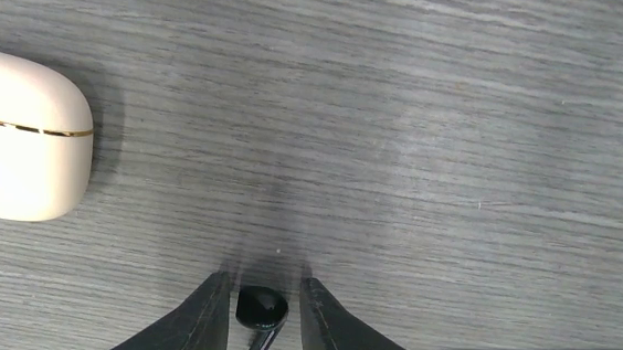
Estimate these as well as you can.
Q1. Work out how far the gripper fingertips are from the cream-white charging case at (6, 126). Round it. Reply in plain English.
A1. Close to 9 centimetres.

